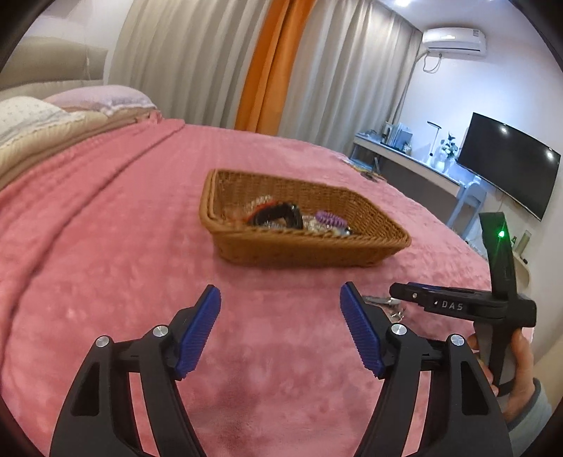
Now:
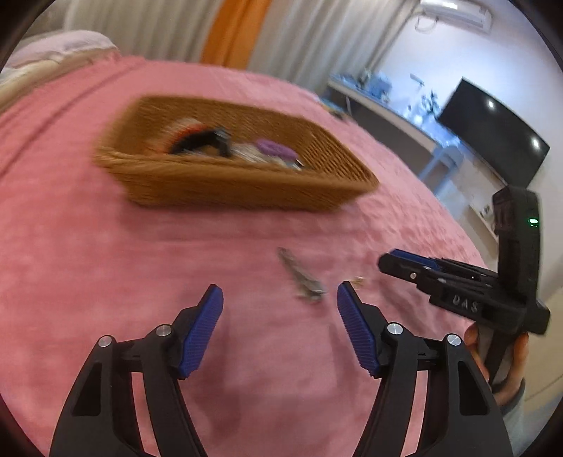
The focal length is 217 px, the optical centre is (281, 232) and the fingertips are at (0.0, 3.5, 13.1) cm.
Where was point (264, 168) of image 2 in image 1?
[328, 237]
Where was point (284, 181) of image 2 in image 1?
[343, 246]
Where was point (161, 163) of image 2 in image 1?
[257, 233]
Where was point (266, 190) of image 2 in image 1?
[330, 252]
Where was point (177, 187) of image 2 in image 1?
[265, 250]
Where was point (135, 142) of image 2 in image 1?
[219, 211]
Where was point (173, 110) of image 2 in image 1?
[239, 183]
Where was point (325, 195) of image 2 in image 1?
[372, 254]
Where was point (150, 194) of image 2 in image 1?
[243, 255]
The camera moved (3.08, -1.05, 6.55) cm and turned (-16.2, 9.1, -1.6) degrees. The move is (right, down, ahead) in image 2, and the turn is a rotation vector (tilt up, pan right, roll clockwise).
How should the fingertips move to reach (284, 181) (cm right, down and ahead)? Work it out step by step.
In image 1: (343, 246)
Lens distortion: too large to triangulate
Estimated depth ≈ 16.4 cm
Right of the camera = (x - centre x) * depth / focal length = (284 - 281) * 16.4 / 217 = 0.2 cm
Down from the camera = (y - centre y) * depth / focal length = (181 - 232) * 16.4 / 217 = -3.9 cm
Offset = (right, down, depth) - fingertips = (0.2, -3.9, 16.4) - (0.0, 3.5, 13.1) = (0.2, -7.4, 3.3) cm
Is that point where the fingertips would close? no
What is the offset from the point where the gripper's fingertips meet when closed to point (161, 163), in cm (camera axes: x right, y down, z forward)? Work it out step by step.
In image 1: (257, 233)
Lens distortion: too large to triangulate
Estimated depth ≈ 12.0 cm
Right of the camera ≈ -7.7 cm
Down from the camera ≈ -4.5 cm
Offset = (right, down, depth) - fingertips = (-7.7, -4.5, 12.0) - (0.0, 3.5, 13.1) = (-7.7, -8.0, -1.1) cm
Is that point where the fingertips would close? no
